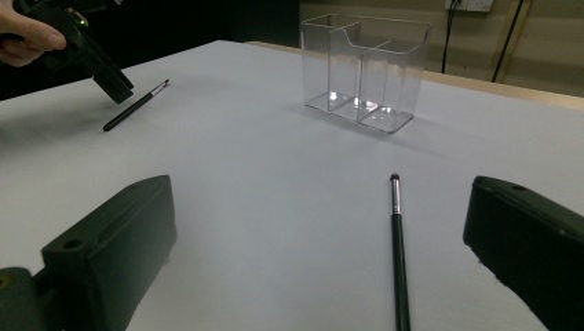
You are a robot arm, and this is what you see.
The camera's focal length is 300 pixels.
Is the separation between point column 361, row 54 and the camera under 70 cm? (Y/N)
Y

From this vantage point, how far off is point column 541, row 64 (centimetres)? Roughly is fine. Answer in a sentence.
The estimated depth of point column 541, row 64 from the camera is 119 cm.

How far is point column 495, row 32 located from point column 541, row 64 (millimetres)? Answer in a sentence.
The segment joining point column 495, row 32 and point column 541, row 64 has a length of 219 mm.

